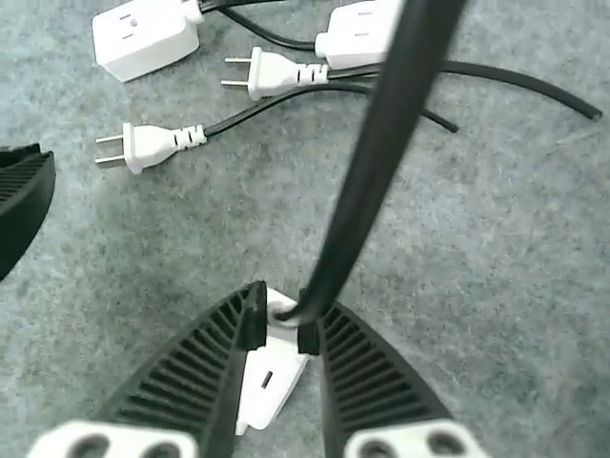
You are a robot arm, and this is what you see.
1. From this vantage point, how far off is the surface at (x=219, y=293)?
About 0.202 m.
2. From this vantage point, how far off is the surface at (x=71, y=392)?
About 0.196 m.
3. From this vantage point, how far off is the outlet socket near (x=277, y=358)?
About 0.175 m.
